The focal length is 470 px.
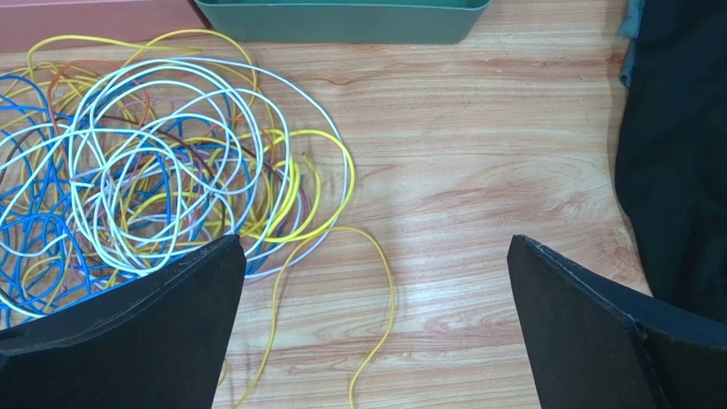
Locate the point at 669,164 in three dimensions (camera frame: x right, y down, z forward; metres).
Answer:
(0.210, -0.028, 0.314)

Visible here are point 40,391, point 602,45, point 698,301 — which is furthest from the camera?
point 602,45

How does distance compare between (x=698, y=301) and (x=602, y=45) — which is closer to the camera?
(x=698, y=301)

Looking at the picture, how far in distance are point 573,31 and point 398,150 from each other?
0.517 ft

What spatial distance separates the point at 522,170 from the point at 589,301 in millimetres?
253

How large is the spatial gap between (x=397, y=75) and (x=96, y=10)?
19.1 centimetres

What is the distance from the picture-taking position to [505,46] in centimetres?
33.5

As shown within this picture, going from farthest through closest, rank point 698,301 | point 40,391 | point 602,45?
point 602,45 > point 698,301 > point 40,391

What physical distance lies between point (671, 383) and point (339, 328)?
270 mm

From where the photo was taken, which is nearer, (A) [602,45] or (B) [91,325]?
(B) [91,325]

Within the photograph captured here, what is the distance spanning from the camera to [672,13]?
300 millimetres

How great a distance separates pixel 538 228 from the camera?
32.9cm

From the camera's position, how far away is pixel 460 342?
0.324 m

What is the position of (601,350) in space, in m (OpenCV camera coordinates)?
(0.044, 0.027, 0.086)

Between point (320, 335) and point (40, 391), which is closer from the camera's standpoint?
point (40, 391)

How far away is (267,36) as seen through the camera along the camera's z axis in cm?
31.8

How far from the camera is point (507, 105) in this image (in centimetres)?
33.3

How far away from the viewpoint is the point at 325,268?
324 mm

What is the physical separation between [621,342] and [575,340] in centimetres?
1.9

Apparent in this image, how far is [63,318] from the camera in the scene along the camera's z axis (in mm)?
86

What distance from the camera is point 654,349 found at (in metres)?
0.069

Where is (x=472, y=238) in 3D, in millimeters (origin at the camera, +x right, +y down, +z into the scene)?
(76, 24, 328)

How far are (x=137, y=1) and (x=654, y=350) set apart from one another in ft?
0.991
